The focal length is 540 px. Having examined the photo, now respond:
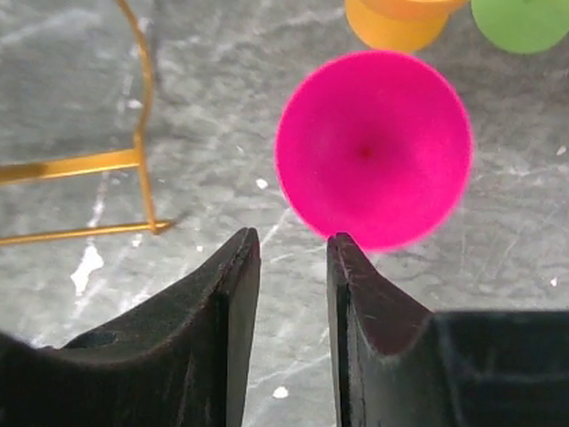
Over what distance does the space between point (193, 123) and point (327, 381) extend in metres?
0.217

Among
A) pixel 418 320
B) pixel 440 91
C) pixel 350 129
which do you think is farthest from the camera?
pixel 350 129

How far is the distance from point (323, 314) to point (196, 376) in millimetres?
332

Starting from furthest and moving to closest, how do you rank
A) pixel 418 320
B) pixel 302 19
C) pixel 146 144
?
1. pixel 146 144
2. pixel 302 19
3. pixel 418 320

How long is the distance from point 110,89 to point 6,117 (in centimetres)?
8.7

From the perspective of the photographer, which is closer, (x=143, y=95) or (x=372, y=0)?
(x=372, y=0)

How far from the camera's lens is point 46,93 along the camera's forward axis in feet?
1.339

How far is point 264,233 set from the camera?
0.401 m

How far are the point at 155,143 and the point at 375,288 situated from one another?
13.04 inches

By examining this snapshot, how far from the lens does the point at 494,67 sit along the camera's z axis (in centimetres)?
36.3

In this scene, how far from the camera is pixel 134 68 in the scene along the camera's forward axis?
0.397 m

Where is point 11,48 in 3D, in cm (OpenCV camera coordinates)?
(-20.7, -12.6, 40.7)

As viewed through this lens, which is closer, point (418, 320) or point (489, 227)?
point (418, 320)

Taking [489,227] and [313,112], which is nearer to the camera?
[313,112]

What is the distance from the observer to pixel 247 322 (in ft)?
0.442

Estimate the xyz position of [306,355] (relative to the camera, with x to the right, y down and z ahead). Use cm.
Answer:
(1.7, 10.6, 40.9)

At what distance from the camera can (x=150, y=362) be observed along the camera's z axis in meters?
0.059

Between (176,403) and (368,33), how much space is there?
0.345m

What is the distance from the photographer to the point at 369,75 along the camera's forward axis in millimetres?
237

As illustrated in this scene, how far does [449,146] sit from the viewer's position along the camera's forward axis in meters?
0.246

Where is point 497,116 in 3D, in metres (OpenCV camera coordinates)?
(0.151, -0.069, 0.368)

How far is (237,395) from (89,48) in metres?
0.352

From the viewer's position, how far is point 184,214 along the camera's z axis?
407 millimetres
